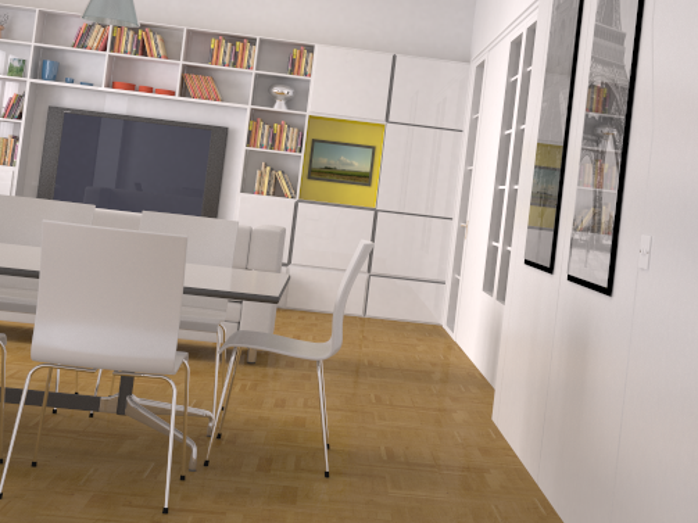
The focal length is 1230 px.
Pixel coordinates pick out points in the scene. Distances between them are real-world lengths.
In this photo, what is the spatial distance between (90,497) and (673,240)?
2.18 meters

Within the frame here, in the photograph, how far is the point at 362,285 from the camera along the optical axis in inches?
454

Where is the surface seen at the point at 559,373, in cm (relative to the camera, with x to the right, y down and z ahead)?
(86, 46, 500)

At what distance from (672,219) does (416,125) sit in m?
8.01

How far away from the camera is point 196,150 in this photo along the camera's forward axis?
11672 millimetres

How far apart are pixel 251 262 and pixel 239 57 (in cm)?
425

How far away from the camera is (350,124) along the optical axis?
11755mm

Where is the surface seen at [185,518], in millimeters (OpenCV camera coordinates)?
(-534, 841, 4224)

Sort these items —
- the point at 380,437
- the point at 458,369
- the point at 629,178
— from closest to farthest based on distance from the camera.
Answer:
the point at 629,178
the point at 380,437
the point at 458,369

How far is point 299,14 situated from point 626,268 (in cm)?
820

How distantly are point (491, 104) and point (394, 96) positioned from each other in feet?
6.51

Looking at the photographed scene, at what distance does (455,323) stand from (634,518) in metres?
6.75

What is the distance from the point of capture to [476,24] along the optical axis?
11.5m

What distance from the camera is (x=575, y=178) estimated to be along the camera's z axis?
509cm

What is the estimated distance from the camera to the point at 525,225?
6287 millimetres

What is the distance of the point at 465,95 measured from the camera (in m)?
11.5

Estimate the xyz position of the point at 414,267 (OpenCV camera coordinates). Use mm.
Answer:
(612, 50, 11539)

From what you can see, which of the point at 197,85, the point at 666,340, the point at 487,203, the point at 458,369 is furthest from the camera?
the point at 197,85

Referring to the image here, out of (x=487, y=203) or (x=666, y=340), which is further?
(x=487, y=203)

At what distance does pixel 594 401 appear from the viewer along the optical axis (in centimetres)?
434

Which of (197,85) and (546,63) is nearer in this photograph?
(546,63)

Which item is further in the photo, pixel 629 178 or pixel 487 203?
pixel 487 203

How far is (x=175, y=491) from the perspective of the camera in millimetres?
4555
